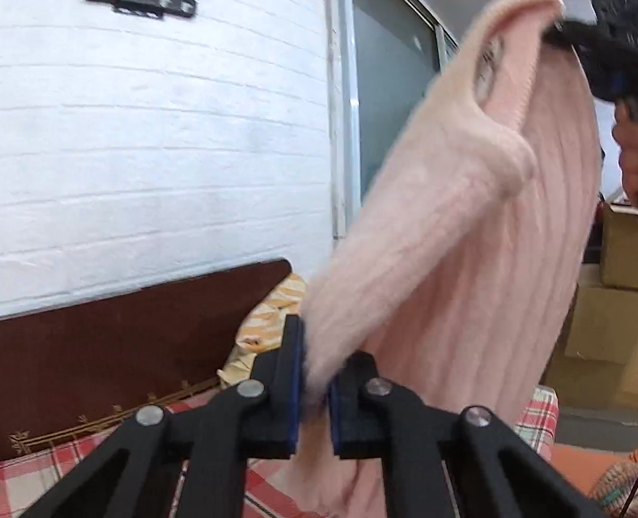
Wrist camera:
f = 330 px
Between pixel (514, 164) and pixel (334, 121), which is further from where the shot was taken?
pixel (334, 121)
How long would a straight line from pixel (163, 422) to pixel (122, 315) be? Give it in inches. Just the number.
21.1
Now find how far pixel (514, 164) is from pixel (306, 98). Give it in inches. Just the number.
33.0
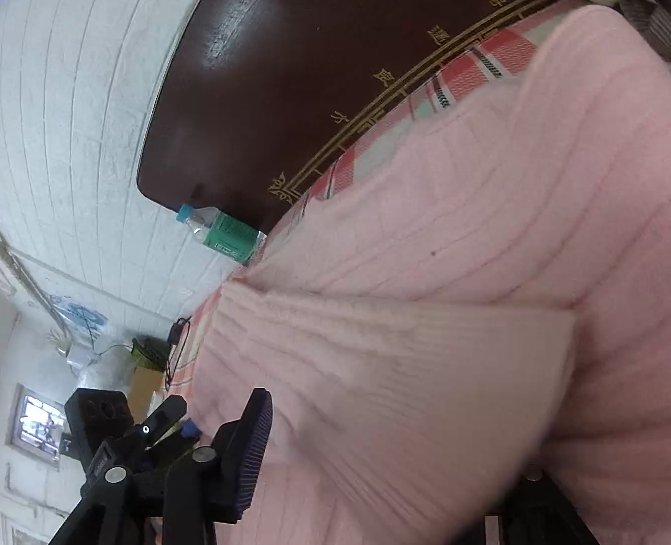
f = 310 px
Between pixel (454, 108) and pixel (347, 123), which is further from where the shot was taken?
pixel (347, 123)
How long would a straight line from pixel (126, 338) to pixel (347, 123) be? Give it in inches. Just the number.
57.5
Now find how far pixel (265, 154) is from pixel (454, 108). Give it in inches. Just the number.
11.0
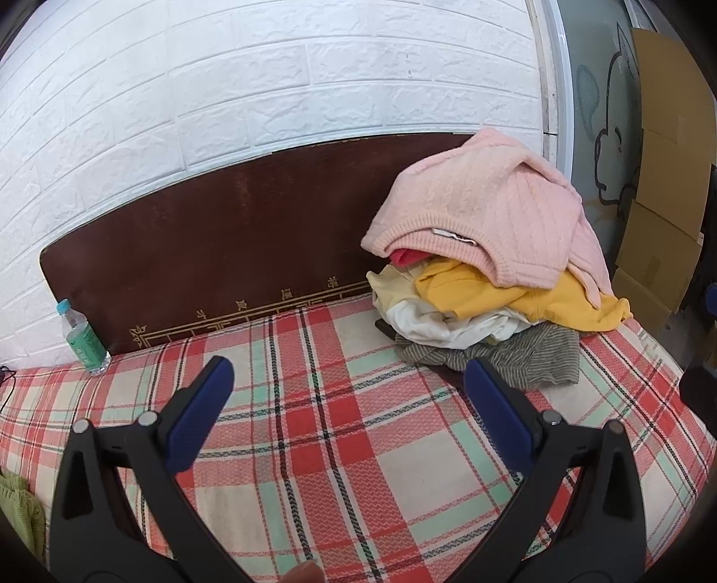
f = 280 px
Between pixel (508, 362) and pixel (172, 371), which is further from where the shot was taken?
pixel (172, 371)
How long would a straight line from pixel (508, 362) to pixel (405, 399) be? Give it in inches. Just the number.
5.2
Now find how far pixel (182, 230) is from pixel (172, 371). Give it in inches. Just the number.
8.4
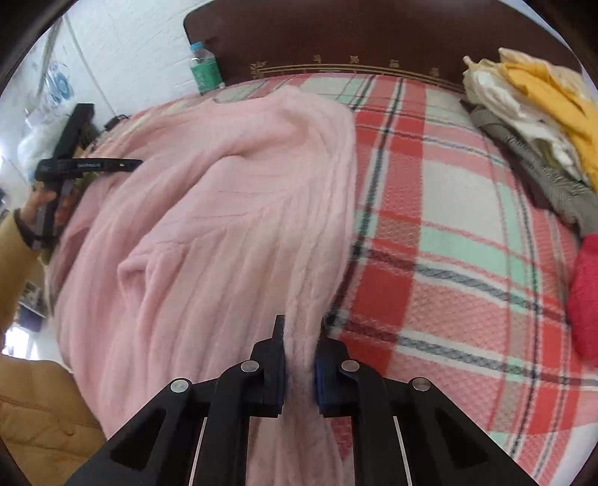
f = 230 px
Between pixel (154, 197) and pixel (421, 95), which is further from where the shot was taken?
pixel (421, 95)
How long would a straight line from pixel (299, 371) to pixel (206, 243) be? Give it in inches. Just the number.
3.8
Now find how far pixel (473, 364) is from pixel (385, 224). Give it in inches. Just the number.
4.6
